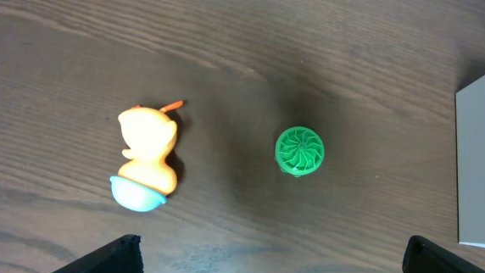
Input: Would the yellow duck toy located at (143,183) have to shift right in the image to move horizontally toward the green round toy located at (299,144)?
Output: yes
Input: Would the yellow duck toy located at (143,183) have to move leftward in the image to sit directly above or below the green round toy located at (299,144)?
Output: no
